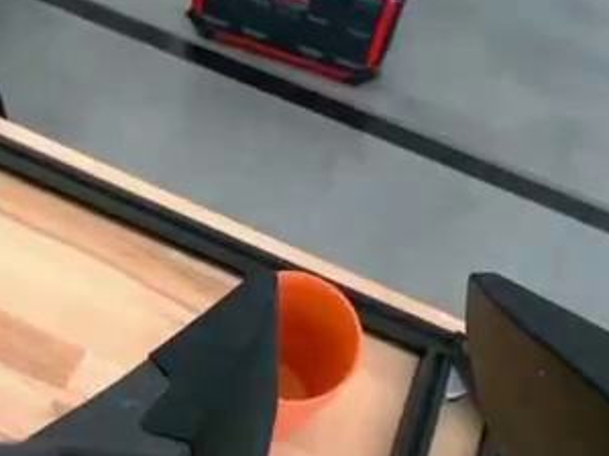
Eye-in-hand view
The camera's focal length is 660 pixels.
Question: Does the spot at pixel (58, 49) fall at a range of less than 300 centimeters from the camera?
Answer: yep

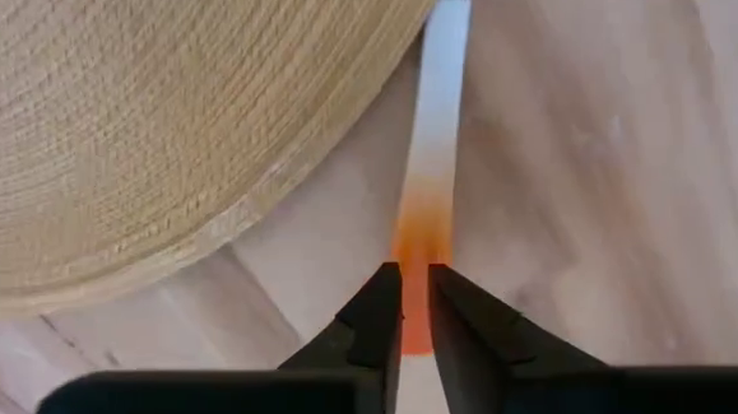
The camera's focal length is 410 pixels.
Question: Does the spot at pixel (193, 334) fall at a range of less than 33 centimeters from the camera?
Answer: yep

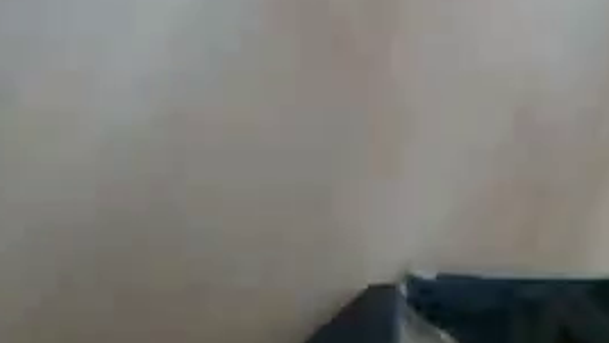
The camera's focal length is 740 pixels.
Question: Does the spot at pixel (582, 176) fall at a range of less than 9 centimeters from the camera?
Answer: nope

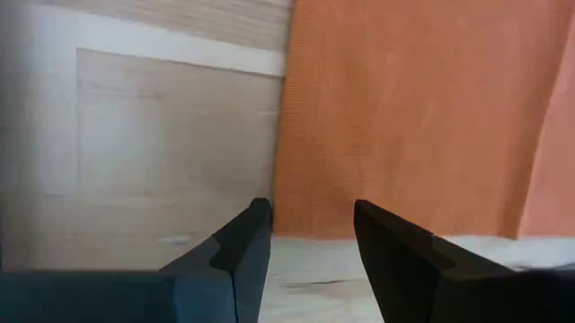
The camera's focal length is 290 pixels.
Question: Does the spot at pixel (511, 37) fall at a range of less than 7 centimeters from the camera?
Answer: nope

